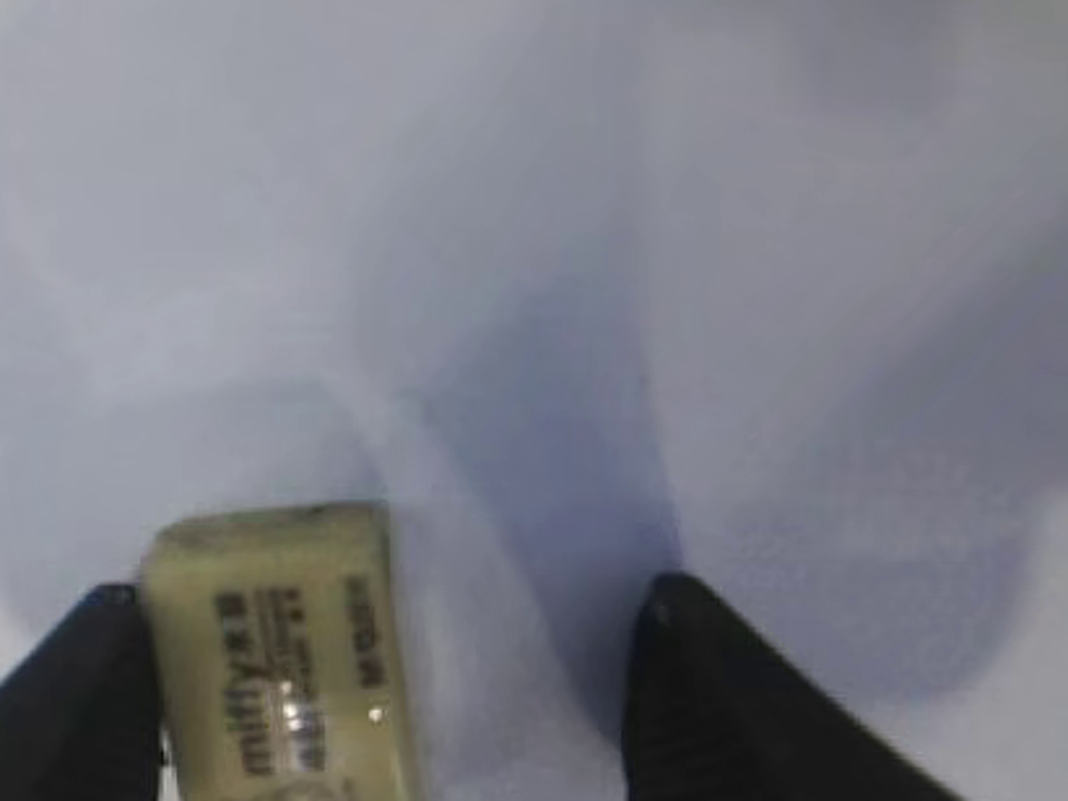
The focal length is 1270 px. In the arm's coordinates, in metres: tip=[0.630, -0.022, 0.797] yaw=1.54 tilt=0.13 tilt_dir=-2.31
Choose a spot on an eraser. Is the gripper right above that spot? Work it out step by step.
Eraser: at (271, 612)
Going straight down, the gripper lands at: (383, 615)
Error right in the image ≈ -0.009 m
Error up in the image ≈ 0.005 m
Image right, in the arm's axes = (cos(yaw), sin(yaw)) = (cos(1.54), sin(1.54)) = (0.031, 1.000)
Image up, in the arm's axes = (-sin(yaw), cos(yaw)) = (-1.000, 0.031)
Move = error right * image right + error up * image up = -0.009 * (0.031, 1.000) + 0.005 * (-1.000, 0.031) = (-0.005, -0.009) m
Goal = tip + move = (0.630, -0.022) + (-0.005, -0.009) = (0.625, -0.031) m
Length of the move = sqrt((-0.005)^2 + (-0.009)^2) = 0.010 m
Lined up (within 0.02 m)? 0.010 < 0.02, so yes
